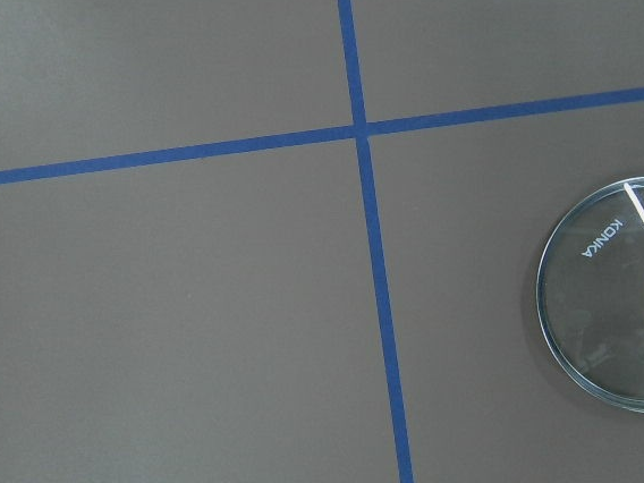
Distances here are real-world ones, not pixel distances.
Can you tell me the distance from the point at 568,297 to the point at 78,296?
0.377 meters

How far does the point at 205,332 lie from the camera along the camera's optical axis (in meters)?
0.408

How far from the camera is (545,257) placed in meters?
0.399

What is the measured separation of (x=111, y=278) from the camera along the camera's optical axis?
0.410 metres

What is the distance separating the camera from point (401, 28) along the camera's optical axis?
1.353ft

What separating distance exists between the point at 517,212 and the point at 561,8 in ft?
0.536

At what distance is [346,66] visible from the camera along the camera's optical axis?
0.412 metres

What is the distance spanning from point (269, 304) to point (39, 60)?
10.52 inches

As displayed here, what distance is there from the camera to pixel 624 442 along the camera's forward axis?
40.4 cm

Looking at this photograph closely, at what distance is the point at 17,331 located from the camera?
1.343 feet

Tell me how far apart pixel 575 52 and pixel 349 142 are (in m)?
0.188

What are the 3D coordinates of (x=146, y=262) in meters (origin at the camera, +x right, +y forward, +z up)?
(-0.137, 0.410, -0.016)

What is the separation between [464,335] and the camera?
0.407 m

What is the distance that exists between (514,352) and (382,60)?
0.811 feet

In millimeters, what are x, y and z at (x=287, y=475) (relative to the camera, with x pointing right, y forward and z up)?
(-27, 405, -180)

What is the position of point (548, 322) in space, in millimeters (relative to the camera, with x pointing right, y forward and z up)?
(170, 400, -61)

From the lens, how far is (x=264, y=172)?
0.411 metres

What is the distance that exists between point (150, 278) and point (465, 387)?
25.8 centimetres
